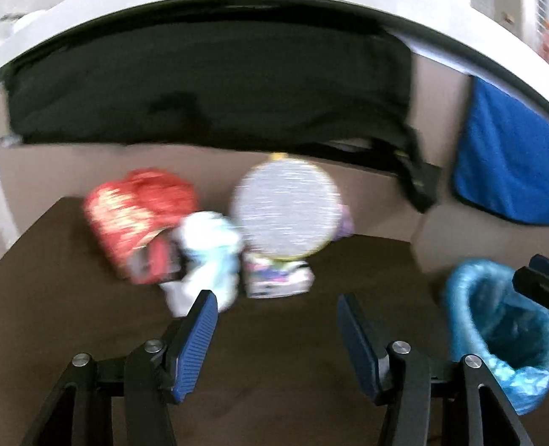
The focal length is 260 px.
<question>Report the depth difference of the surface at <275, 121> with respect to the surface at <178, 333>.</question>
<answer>18.5 centimeters.</answer>
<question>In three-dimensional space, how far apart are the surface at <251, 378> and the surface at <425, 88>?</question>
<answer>~34.0 centimeters</answer>
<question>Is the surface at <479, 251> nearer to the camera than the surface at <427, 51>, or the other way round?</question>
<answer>Pretty sure it's the surface at <427, 51>.</answer>
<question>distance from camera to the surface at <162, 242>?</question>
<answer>Looks like 23.2 centimeters.</answer>
